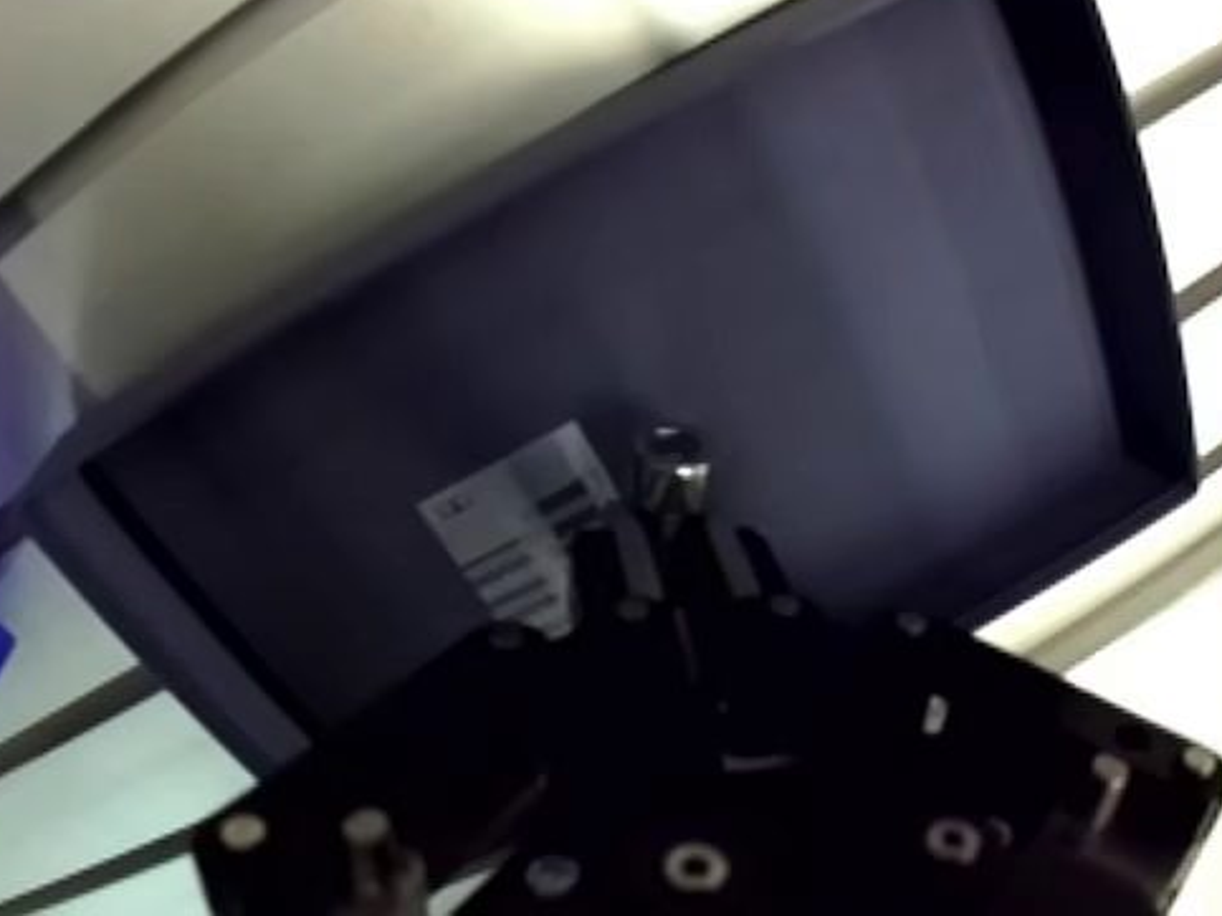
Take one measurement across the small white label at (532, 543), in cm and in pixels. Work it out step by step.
Actual span ~ 3.5 cm
Edges: (470, 581), (616, 493)
Span in pixels = sqrt((616 - 470)**2 + (581 - 493)**2) = 170 px
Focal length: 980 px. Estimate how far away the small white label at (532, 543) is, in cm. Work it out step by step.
Distance from the camera = focal length * actual span / span in pixels = 980 * 3.5 / 170 = 20.2 cm
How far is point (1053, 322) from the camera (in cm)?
17.8
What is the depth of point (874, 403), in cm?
18.6
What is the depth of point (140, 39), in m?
0.155
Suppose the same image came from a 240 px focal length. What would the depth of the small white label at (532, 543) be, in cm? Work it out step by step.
Distance from the camera = focal length * actual span / span in pixels = 240 * 3.5 / 170 = 4.9 cm
